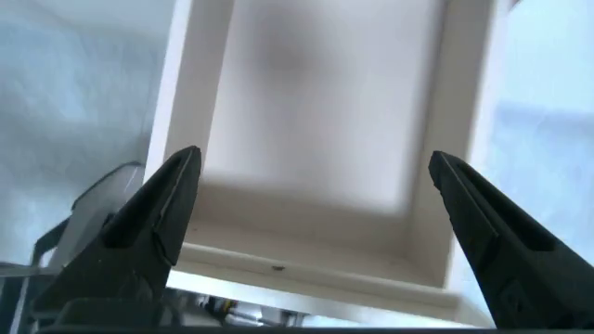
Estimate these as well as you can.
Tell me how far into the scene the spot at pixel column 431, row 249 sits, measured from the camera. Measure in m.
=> 0.363 meters
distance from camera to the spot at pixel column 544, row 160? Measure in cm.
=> 83.0 centimeters
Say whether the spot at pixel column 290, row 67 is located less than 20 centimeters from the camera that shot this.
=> no
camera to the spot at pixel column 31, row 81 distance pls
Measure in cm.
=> 87.7 centimeters
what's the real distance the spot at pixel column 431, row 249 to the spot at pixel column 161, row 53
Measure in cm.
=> 84.2 centimeters
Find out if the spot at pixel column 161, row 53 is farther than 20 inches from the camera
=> yes
